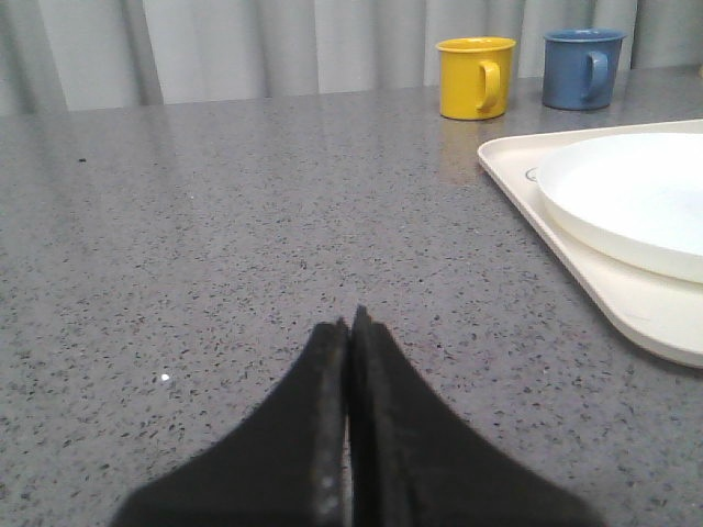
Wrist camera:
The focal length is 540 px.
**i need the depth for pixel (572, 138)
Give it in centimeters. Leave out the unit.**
44.5

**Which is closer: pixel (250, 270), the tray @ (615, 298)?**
tray @ (615, 298)

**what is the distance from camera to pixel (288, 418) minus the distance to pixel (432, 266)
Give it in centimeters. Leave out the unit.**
-21.3

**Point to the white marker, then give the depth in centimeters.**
can't see any white marker

